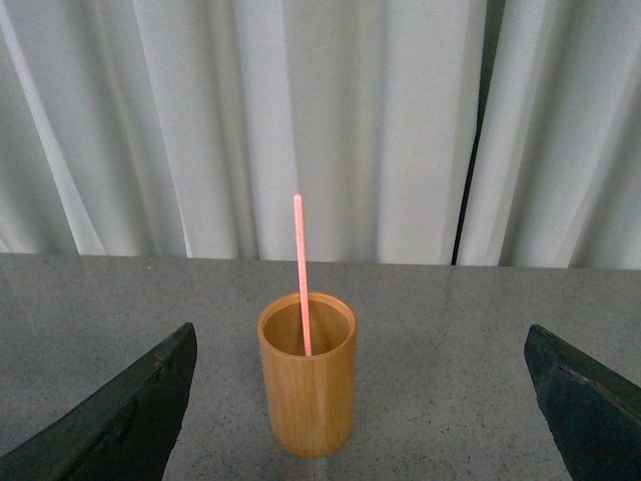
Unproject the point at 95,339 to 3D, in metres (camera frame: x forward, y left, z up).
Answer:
(0.498, 0.284, -0.118)

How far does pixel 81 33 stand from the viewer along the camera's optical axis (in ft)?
1.67

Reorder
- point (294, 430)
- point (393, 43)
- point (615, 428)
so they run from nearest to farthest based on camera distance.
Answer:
1. point (615, 428)
2. point (294, 430)
3. point (393, 43)

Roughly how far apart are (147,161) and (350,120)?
33.4 cm

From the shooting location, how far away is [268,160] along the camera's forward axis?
0.56 meters

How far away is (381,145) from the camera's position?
1.820 ft

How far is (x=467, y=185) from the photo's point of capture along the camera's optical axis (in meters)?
0.60

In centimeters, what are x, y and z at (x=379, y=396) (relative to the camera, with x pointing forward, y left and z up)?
(41.6, -6.0, -15.8)

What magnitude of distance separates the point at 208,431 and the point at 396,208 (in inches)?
15.07

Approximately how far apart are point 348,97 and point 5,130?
516 mm

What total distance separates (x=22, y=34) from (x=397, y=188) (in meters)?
0.51

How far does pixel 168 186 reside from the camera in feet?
1.99

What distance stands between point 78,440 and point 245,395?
379mm

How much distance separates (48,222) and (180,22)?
0.44 m

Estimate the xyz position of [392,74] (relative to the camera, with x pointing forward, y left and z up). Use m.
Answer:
(0.500, -0.089, 0.215)

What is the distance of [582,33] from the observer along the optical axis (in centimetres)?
48.6

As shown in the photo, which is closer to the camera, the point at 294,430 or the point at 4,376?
the point at 294,430

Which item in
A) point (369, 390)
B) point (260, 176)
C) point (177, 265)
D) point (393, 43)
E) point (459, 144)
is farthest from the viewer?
point (177, 265)

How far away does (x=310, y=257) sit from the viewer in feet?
2.11

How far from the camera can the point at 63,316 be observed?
21.15 inches

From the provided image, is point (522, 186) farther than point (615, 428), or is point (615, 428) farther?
point (522, 186)

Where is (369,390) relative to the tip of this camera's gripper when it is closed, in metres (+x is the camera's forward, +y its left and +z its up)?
(0.322, -0.043, -0.131)

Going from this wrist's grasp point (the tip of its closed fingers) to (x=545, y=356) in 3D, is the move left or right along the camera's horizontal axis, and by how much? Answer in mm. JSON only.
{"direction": "right", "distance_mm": 44}

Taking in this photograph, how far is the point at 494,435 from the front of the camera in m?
0.37

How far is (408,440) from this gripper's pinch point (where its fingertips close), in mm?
323

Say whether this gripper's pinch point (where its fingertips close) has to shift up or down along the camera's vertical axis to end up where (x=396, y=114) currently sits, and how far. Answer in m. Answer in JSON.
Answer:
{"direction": "up", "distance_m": 0.194}

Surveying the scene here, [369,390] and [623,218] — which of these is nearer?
[369,390]
